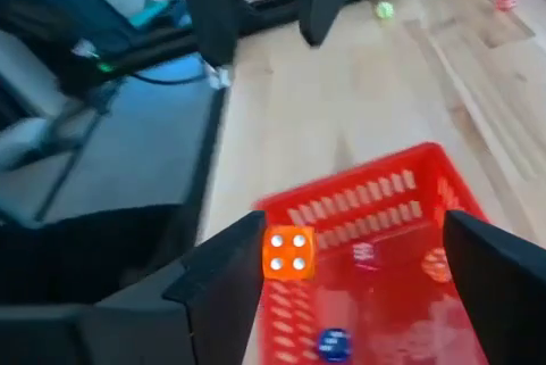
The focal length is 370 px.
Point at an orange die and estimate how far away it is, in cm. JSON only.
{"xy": [287, 254], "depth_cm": 10.6}
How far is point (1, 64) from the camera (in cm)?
206.1
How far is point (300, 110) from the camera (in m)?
0.364
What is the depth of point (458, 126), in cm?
29.1
